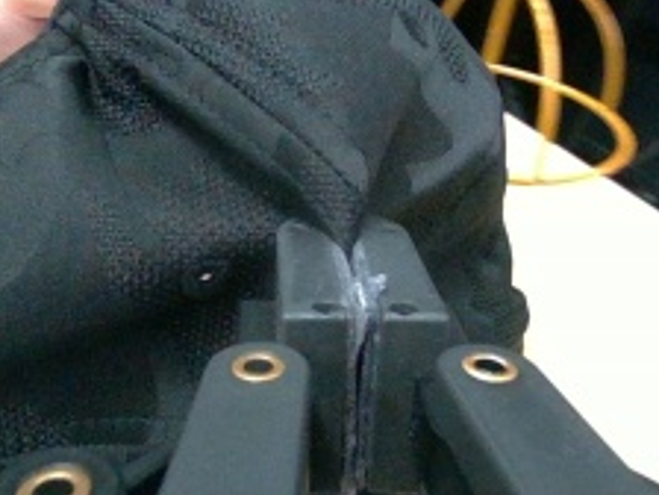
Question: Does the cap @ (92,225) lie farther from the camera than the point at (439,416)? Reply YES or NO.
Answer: YES.

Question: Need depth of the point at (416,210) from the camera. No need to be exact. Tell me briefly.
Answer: 133 mm from the camera.

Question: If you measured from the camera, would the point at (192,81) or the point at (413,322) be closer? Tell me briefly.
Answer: the point at (413,322)

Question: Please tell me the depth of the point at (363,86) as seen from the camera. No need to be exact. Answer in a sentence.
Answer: It's roughly 125 mm from the lens.

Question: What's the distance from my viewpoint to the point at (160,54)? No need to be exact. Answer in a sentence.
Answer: The depth is 116 mm.

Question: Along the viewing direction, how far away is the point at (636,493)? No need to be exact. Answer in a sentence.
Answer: The depth is 57 mm.

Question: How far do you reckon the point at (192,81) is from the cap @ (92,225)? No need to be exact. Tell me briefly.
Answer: About 33 mm.

